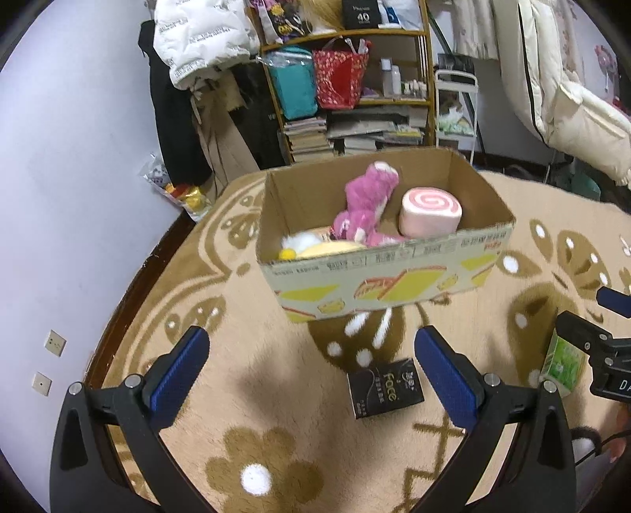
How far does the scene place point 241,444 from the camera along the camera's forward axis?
18.2cm

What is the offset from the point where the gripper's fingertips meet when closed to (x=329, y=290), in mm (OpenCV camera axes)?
(16, -5, 84)

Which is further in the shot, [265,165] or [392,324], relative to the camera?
[265,165]

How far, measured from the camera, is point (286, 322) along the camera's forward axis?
26.8 centimetres

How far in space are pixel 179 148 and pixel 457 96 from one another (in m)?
1.31

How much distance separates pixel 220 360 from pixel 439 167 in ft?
1.19

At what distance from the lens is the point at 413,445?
15.8 centimetres

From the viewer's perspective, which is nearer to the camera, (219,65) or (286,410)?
(286,410)

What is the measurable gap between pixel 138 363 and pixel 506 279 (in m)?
0.52

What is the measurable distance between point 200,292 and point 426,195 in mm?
344

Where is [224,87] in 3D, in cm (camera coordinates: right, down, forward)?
(-37.2, -72.6, 80.5)

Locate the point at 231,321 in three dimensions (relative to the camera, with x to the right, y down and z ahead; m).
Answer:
(-0.099, 0.078, 0.281)

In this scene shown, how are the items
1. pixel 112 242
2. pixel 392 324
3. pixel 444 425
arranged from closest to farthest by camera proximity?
pixel 444 425 → pixel 392 324 → pixel 112 242

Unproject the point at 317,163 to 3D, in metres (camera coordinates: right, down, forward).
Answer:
(0.007, -0.108, 0.268)

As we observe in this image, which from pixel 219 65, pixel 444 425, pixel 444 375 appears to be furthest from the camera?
pixel 219 65

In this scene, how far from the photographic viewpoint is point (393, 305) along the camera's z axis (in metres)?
0.25

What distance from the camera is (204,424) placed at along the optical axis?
7.76 inches

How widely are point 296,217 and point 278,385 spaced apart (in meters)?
0.21

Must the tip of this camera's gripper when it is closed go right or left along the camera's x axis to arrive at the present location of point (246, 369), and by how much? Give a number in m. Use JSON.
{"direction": "left", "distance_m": 0.071}

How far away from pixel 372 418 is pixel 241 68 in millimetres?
1275

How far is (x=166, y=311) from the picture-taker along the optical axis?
12.75 inches

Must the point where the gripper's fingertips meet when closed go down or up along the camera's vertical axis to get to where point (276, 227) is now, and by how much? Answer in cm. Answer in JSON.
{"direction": "up", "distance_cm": 6.8}

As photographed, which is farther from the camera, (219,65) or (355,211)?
(219,65)

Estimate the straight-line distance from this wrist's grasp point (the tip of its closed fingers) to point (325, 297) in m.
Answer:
0.09

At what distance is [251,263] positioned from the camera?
338 mm

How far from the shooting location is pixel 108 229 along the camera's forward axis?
773 mm

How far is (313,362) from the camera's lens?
23.3cm
